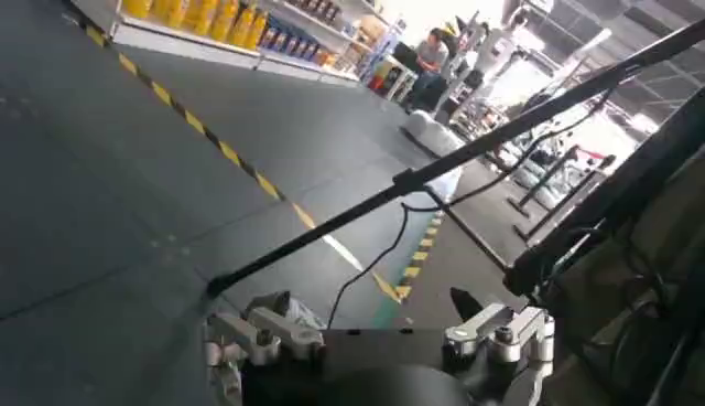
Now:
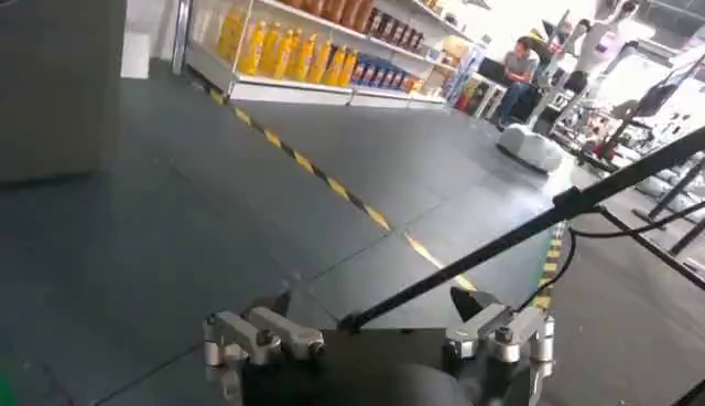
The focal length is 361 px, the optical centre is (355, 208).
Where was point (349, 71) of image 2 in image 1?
[258, 33]
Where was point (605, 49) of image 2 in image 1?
[498, 53]
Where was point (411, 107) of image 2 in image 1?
[323, 81]
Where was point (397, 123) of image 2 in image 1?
[305, 94]
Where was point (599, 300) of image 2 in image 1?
[462, 273]
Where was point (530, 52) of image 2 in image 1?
[441, 44]
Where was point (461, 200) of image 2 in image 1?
[356, 176]
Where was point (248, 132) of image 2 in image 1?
[132, 83]
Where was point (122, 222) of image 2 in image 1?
out of view
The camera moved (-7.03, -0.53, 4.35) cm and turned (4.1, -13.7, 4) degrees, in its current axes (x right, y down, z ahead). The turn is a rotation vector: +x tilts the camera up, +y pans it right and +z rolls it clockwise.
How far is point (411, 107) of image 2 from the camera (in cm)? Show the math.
Match in image 1: (323, 81)
Lens distortion: small
With the camera's turn undone = (323, 81) rotated by (-4.1, 13.7, -4) degrees = (402, 108)
Shift in x = 402 - 411 = -9 px, too small to triangulate
Estimated depth: about 289.6 cm
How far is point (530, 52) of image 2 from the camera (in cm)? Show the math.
Match in image 1: (441, 44)
Lens distortion: small
With the camera's turn undone = (441, 44) rotated by (-4.1, 13.7, -4) degrees = (523, 53)
Shift in x = 523 - 530 = -7 px, too small to triangulate
Estimated depth: about 381.5 cm
